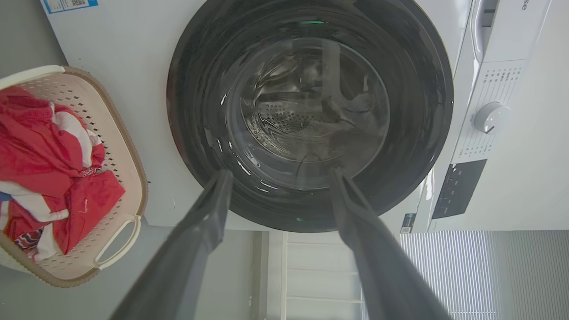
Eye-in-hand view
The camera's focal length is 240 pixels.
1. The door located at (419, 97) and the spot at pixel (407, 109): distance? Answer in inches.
roughly 1.0 inches
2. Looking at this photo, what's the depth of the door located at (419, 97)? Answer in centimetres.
roughly 37.8 centimetres
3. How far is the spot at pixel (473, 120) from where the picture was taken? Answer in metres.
roughly 0.424 metres
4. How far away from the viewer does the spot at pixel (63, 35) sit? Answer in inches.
roughly 16.8 inches
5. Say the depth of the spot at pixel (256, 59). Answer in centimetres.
roughly 41.2 centimetres
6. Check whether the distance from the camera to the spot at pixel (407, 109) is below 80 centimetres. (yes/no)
yes
